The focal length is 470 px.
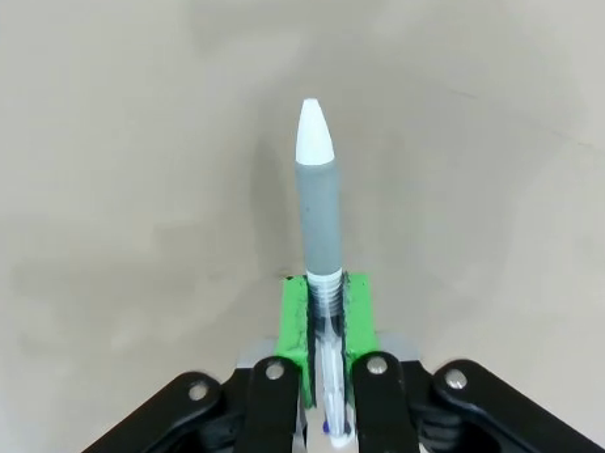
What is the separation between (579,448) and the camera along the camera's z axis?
2.94 inches

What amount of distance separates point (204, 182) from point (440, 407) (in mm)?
109

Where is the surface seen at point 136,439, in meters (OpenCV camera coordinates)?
(-0.034, 0.044, 0.086)

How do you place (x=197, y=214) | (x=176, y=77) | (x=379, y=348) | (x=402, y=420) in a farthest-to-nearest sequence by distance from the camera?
(x=197, y=214) → (x=176, y=77) → (x=379, y=348) → (x=402, y=420)

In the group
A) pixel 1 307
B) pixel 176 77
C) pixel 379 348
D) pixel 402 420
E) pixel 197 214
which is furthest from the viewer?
pixel 1 307

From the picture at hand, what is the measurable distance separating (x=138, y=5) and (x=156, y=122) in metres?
0.040

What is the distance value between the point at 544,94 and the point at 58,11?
17.1cm

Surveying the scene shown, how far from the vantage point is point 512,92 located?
0.149 m

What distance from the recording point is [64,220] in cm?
17.1

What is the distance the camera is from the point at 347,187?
16.7 cm

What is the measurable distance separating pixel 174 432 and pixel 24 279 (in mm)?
138

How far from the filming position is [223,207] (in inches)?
6.69

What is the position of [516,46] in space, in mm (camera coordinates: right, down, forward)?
(72, -60, 141)

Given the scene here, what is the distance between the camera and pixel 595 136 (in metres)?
0.158

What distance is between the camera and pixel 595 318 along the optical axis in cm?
20.6

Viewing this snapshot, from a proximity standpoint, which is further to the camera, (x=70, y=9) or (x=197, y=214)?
(x=197, y=214)

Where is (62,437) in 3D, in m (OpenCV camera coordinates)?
(-0.147, 0.131, 0.245)

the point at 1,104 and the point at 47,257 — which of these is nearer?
the point at 1,104

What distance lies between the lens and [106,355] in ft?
0.681

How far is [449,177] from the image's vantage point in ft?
0.543

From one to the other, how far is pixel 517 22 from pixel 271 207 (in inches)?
4.26

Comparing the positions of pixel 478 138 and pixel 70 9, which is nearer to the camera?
pixel 70 9

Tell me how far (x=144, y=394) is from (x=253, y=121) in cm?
15.2
